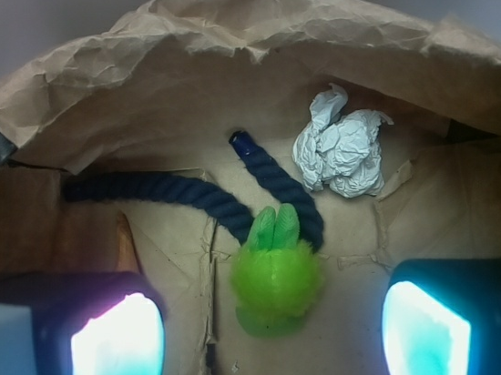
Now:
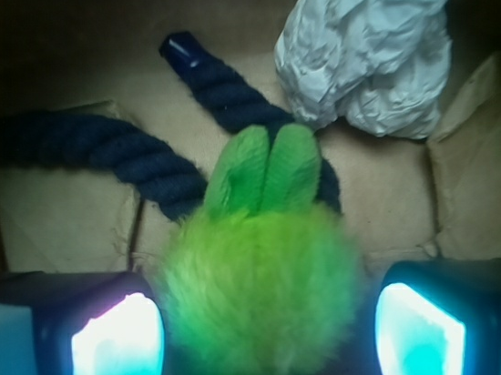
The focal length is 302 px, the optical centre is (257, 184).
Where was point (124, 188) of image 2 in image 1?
[207, 216]
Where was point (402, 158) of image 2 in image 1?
[363, 204]
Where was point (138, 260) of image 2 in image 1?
[214, 255]
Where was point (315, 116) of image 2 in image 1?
[311, 188]
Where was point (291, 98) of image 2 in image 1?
[300, 173]
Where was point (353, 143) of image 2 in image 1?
[336, 194]
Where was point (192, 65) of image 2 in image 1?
[247, 153]
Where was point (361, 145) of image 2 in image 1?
[340, 196]
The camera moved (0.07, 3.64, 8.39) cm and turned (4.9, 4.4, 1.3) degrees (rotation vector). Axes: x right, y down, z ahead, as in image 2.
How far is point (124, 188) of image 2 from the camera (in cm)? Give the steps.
In image 1: (207, 216)
Lens distortion: small
Corrected for the turn = (207, 216) rotated by (-4.9, -4.4, -1.3) degrees = (183, 245)
Disparity in x = 183 - 124 = 59 px
Pixels from centre = 183 - 257 = -74 px
Depth = (focal length · move right - pixels from centre · move ahead) / disparity = (302 · 0.07 - (-74) · 8.39) / 59 = (21.14 - (-620.86)) / 59 = 642 / 59 = 10.9 cm
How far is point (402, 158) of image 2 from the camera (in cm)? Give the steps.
In image 1: (363, 204)
Lens distortion: small
Corrected for the turn = (363, 204) rotated by (-4.9, -4.4, -1.3) degrees = (339, 227)
Disparity in y = 227 - 158 = 69 px
Pixels from centre = 227 - 184 = 43 px
Depth = (focal length · move down - pixels from centre · move ahead) / disparity = (302 · 3.64 - 43 · 8.39) / 69 = (1099.28 - 360.77) / 69 = 738.51 / 69 = 10.7 cm
